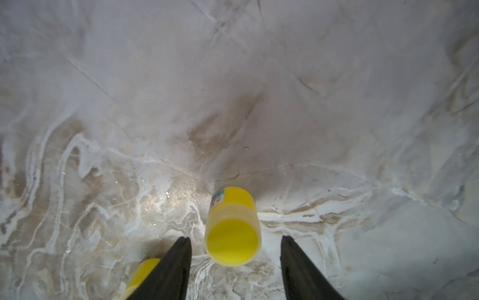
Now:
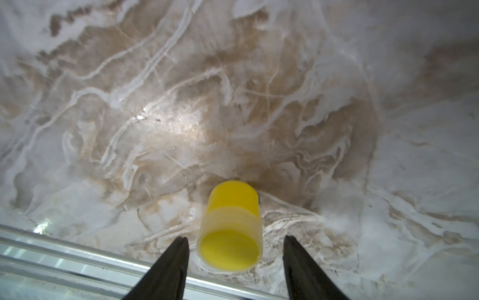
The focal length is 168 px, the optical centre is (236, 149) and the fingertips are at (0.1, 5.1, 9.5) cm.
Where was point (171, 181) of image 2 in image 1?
[110, 281]
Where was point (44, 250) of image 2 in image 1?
out of view
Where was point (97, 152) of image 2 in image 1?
[57, 286]
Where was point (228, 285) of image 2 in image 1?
out of view
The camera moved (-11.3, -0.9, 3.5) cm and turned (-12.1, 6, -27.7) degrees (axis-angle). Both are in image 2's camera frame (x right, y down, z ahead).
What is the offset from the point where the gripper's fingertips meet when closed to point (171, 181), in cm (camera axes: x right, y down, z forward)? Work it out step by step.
Same point in image 1: (110, 281)
Lens distortion: small
With the camera's turn undone = (110, 281) rotated by (12.1, -6, 27.7) degrees = (54, 168)
Parallax in x = 54 - 171 = -117 px
Pixels from centre = 54 - 236 = -182 px
Depth = (focal length * move right - pixels from centre * move ahead) / parallax = (168 * (-11.3) - (-182) * 3.5) / (-117) = (-1898.4 - (-637)) / (-117) = -1261.4 / (-117) = 10.8 cm
Right of the camera: about -4.1 cm
Down from the camera: about 1.9 cm
Offset = (right, down, depth) - fingertips = (-4.1, 1.9, 10.8) - (0.1, 5.1, 9.5) = (-4.2, -3.2, 1.3) cm
If I closed now, would that point be between the fingertips? no
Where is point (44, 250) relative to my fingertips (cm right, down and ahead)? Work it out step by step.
Same point in image 1: out of view, so can't triangulate
Depth: about 15.3 cm
Right of the camera: about -17.5 cm
Down from the camera: about 8.6 cm
Offset = (right, down, depth) - fingertips = (-17.5, 8.6, 15.3) - (0.1, 5.1, 9.5) = (-17.6, 3.5, 5.8) cm
If I closed now, would that point be between the fingertips? no
